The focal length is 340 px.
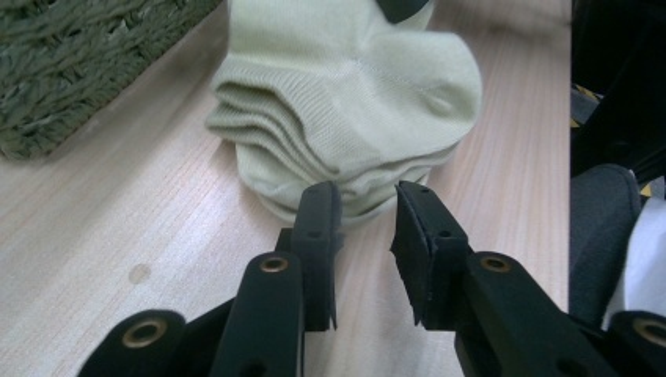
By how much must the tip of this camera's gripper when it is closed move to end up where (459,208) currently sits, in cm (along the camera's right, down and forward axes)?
(4.5, 0.2, 3.6)

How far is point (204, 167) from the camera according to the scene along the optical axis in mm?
128

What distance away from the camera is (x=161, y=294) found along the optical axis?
0.343ft

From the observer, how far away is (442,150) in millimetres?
106

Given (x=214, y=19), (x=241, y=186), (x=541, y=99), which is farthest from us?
(x=541, y=99)

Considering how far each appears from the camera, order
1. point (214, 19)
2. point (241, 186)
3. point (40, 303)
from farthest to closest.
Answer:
1. point (214, 19)
2. point (241, 186)
3. point (40, 303)

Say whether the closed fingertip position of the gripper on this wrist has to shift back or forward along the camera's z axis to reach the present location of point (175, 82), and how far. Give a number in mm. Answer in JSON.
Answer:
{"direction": "forward", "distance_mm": 31}

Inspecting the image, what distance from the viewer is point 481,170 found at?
0.16m

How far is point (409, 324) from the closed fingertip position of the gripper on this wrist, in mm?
45

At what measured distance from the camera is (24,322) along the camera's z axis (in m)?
0.09

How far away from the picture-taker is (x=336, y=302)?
117 millimetres

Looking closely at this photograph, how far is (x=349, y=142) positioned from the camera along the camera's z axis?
9.9 centimetres

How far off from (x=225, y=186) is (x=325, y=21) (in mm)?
67

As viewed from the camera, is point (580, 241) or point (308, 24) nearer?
point (308, 24)

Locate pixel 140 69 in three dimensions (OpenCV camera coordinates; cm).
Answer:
(-7.8, -4.8, 13.8)

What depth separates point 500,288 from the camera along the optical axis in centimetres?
6.0

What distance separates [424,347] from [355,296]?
0.03m

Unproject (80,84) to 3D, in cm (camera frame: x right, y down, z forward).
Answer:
(-8.4, -3.5, 11.3)

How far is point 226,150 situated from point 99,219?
49mm

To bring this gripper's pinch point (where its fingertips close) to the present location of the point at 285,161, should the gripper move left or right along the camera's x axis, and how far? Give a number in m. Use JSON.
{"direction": "left", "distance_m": 0.025}

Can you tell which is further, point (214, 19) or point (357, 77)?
point (214, 19)

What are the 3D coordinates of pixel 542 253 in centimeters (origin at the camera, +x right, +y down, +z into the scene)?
(9.2, 2.9, 14.8)

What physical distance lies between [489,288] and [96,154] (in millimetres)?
131

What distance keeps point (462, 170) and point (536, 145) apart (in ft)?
0.18

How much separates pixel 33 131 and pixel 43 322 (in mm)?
60

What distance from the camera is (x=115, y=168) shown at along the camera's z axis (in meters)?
0.12

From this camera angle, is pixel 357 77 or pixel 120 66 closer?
pixel 357 77
